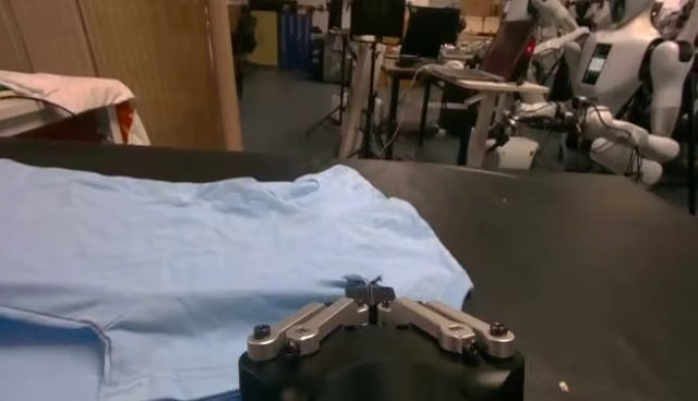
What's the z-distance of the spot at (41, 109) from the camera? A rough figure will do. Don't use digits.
Eighty-one centimetres
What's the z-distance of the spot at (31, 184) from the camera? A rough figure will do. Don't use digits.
Forty centimetres
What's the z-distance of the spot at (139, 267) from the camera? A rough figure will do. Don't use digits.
Twenty-nine centimetres
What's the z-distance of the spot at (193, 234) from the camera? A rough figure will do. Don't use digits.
Thirty-four centimetres
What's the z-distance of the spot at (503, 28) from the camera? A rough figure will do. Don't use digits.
One hundred sixty-four centimetres
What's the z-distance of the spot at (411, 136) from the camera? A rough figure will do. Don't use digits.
Three hundred forty-eight centimetres
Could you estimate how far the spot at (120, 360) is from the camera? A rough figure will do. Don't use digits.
Twenty-four centimetres
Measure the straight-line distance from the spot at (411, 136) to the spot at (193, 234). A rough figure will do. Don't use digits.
Three hundred thirty centimetres
